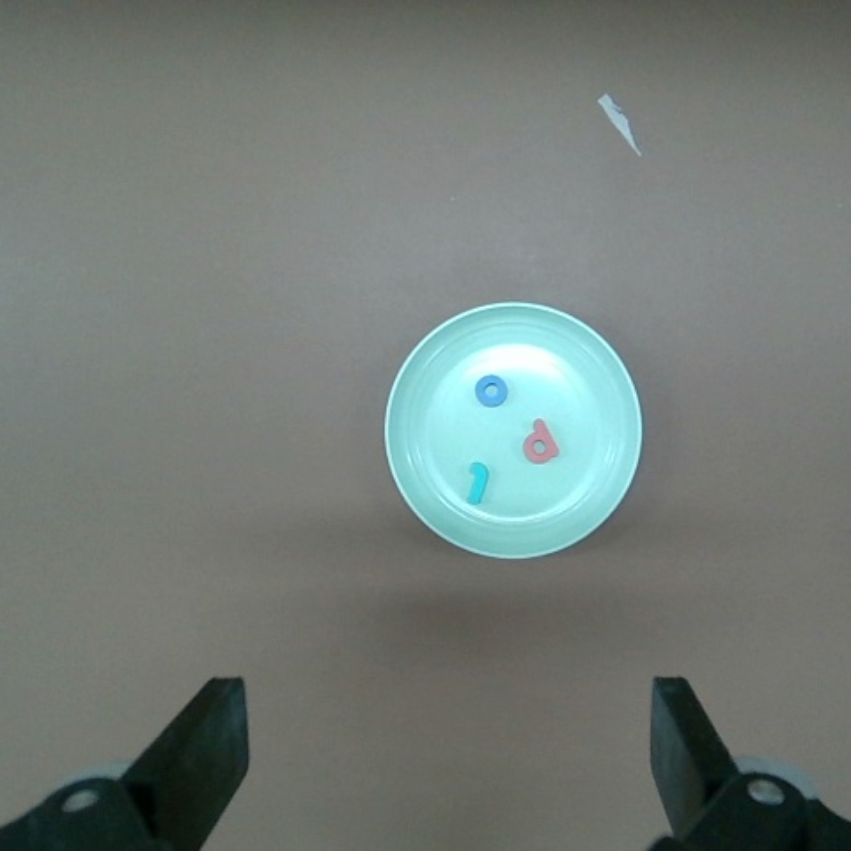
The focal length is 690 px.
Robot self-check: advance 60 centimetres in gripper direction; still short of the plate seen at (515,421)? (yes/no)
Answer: no
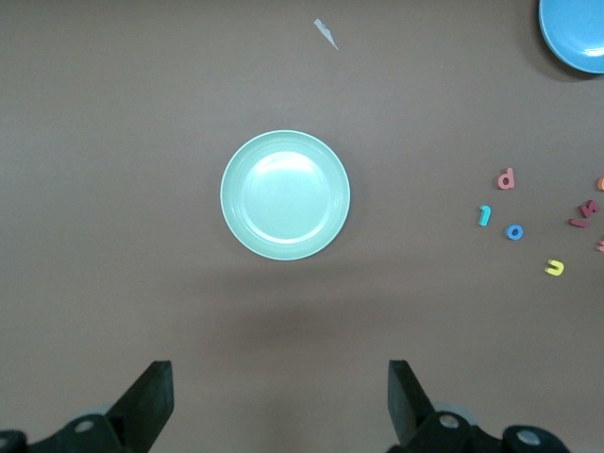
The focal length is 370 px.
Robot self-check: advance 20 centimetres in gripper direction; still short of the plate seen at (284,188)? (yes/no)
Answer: yes
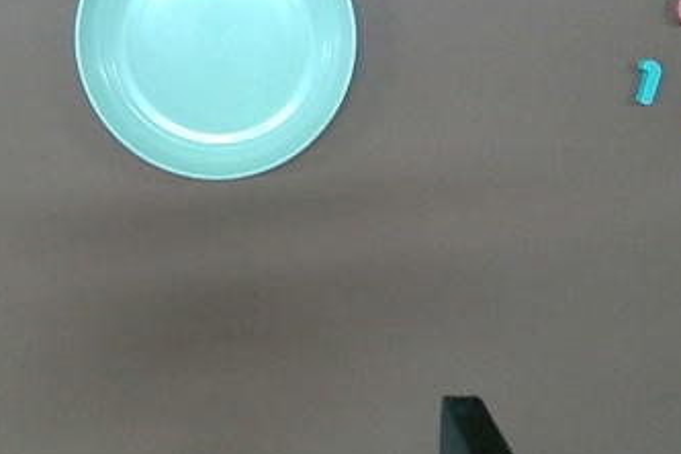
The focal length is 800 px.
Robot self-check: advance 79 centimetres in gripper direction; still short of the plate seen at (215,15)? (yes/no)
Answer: no
